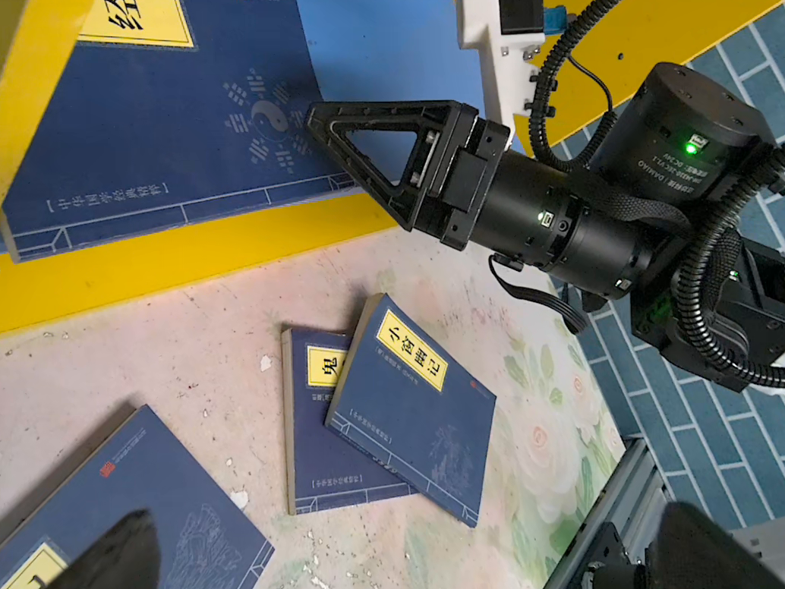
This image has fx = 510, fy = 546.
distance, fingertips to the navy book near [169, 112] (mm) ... 215
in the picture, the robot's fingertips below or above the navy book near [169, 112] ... below
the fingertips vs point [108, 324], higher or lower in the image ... lower
